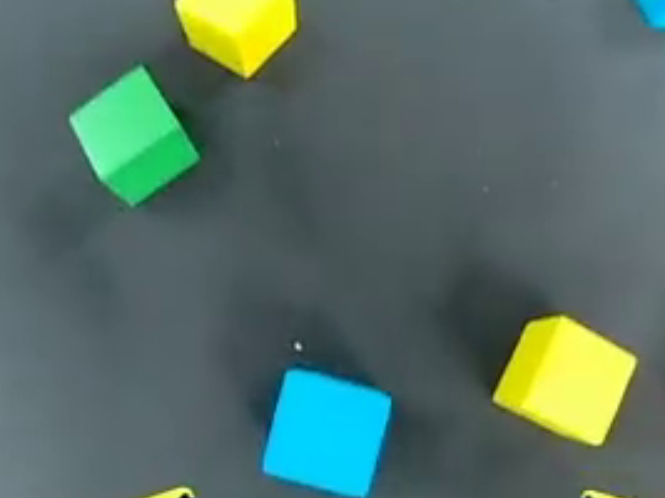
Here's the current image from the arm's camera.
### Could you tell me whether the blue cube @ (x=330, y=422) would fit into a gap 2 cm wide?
No

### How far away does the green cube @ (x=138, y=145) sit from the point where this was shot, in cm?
It's roughly 14.2 cm from the lens.

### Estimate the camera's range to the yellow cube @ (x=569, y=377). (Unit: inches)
The camera is 5.8 in from the yellow cube @ (x=569, y=377).

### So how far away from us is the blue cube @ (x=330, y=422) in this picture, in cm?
Close to 13.7 cm.

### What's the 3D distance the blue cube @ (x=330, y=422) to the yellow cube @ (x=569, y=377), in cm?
Approximately 7.0 cm.

